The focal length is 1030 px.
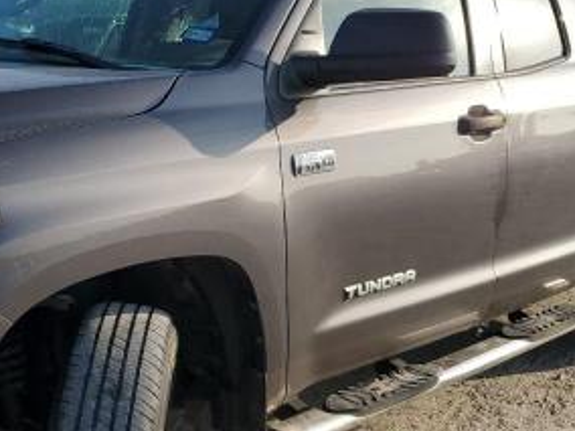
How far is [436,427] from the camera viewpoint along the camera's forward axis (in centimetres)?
414

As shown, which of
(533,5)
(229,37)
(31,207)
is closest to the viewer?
(31,207)

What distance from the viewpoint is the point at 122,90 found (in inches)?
103

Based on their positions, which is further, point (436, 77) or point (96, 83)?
point (436, 77)

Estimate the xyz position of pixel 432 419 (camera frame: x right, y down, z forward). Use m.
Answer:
(0.58, 0.83, 4.23)

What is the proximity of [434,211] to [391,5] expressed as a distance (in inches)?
27.8

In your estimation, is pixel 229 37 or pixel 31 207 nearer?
pixel 31 207

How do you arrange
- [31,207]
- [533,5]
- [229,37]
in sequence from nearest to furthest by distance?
1. [31,207]
2. [229,37]
3. [533,5]

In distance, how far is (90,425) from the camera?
2.39 metres

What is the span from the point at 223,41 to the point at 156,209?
0.71 meters

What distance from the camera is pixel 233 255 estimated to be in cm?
271

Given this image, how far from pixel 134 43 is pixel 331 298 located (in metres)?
0.99

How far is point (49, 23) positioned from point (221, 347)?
52.0 inches

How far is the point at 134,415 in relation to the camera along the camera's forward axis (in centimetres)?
242

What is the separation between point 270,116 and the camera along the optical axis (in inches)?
113

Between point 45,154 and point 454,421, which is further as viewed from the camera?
point 454,421

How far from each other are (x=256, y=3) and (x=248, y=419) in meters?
1.22

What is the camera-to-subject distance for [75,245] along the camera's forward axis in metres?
2.33

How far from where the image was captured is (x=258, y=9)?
3.07m

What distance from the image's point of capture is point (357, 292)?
3.15 metres

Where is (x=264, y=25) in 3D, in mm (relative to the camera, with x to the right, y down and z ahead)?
(-71, -546, 3011)

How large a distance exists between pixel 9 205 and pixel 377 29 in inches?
45.1

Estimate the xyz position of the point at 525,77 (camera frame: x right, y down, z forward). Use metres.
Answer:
(0.86, -0.50, 3.95)
